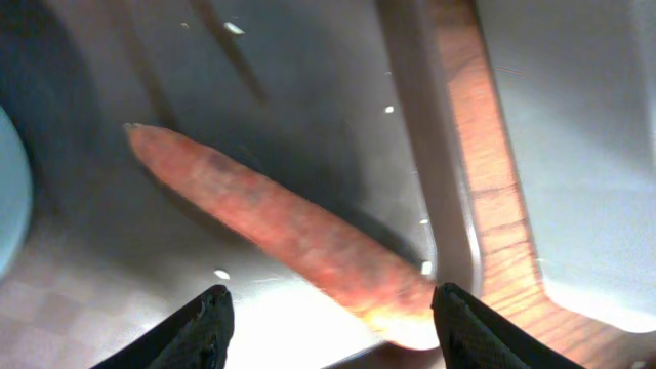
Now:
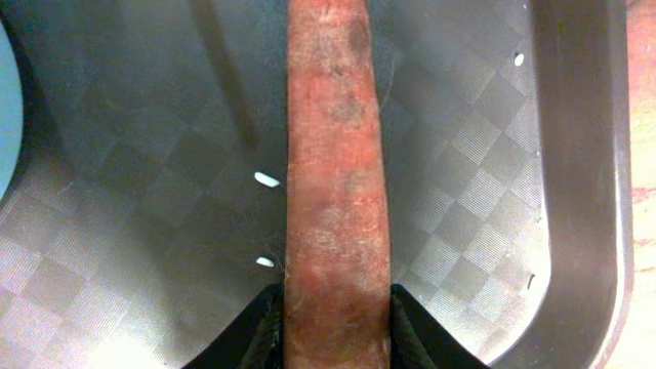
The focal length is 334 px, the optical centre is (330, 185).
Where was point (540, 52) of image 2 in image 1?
[406, 107]
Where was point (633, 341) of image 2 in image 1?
[507, 299]
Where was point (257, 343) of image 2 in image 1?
on the gripper
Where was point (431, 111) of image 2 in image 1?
[336, 153]
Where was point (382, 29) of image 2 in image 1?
[296, 102]
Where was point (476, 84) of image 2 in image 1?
[365, 132]
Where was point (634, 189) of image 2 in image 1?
[488, 190]
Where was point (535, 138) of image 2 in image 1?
[412, 164]
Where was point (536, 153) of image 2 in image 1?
[414, 174]
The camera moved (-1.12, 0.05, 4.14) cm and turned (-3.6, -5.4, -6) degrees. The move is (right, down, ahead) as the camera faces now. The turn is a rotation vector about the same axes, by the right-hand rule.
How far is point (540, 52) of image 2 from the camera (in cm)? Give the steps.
Same point in image 1: (406, 107)
Lens distortion: small
With the camera's turn undone = (406, 107) rotated by (3.6, 5.4, 6) degrees = (451, 93)
Parallax in x = 451 − 540 = -89 px
Pixels from centre = 451 − 330 = 121 px
Depth = (focal length × move right − pixels from centre × move ahead) / parallax = (334 × (-1.12) − 121 × 4.14) / (-89) = (-374.08 − 500.94) / (-89) = -875.02 / (-89) = 9.8 cm
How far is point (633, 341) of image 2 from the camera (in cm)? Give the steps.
Same point in image 1: (507, 299)
Lens distortion: small
With the camera's turn undone = (507, 299) rotated by (3.6, 5.4, 6) degrees = (532, 302)
Parallax in x = 532 − 633 = -101 px
Pixels from centre = 532 − 330 = 202 px
Depth = (focal length × move right − pixels from centre × move ahead) / parallax = (334 × (-1.12) − 202 × 4.14) / (-101) = (-374.08 − 836.28) / (-101) = -1210.36 / (-101) = 12.0 cm
